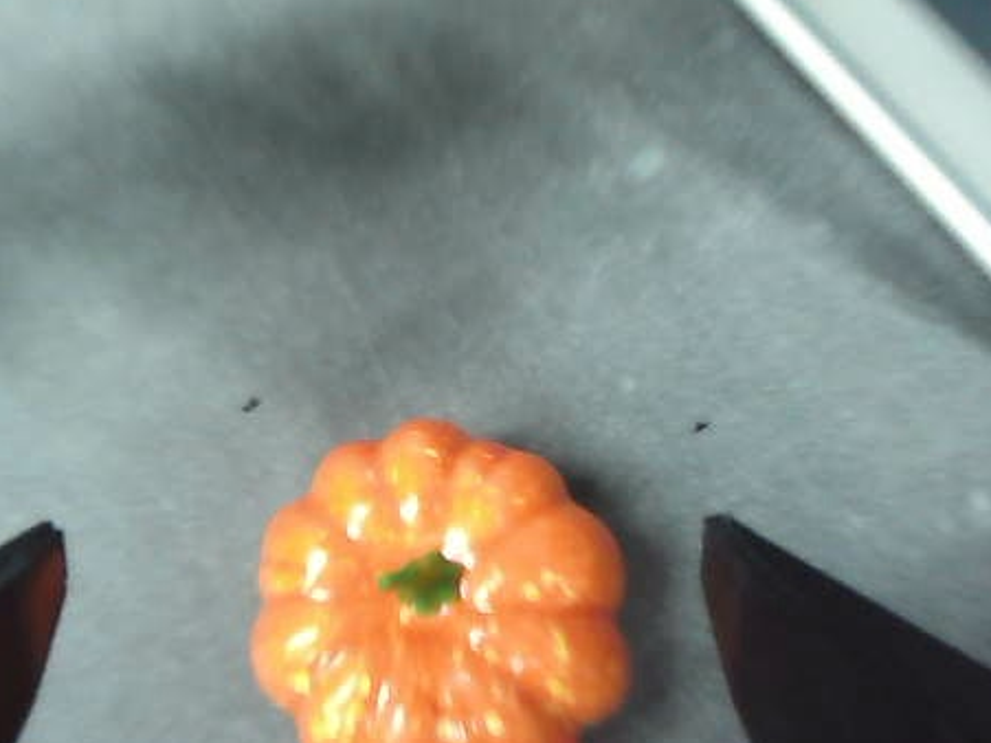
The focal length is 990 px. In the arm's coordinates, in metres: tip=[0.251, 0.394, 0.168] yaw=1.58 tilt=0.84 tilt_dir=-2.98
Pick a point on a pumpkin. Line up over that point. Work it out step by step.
Pumpkin: at (440, 612)
Going straight down, the gripper lands at: (452, 646)
Gap right in the image: about -0.003 m
Gap up in the image: about 0.006 m
Image right, in the arm's axes = (cos(yaw), sin(yaw)) = (cos(1.58), sin(1.58)) = (-0.009, 1.000)
Image up, in the arm's axes = (-sin(yaw), cos(yaw)) = (-1.000, -0.009)
Move = gap right * image right + gap up * image up = -0.003 * (-0.009, 1.000) + 0.006 * (-1.000, -0.009) = (-0.006, -0.003) m
New position = tip + move = (0.251, 0.394) + (-0.006, -0.003) = (0.245, 0.391) m
Length of the move = sqrt((-0.006)^2 + (-0.003)^2) = 0.007 m
Lined up before the move (within 0.02 m)? 0.007 < 0.02, so yes
